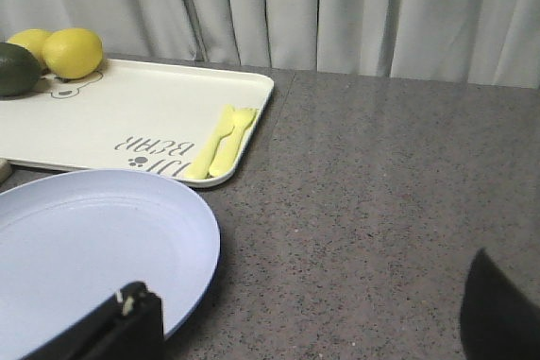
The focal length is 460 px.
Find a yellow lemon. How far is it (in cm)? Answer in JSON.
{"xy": [72, 52], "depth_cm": 62.7}
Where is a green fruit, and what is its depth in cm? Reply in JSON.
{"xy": [20, 67], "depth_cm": 58.8}
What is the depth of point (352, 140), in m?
0.56
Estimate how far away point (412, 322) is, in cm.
34.8
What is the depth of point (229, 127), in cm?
55.7
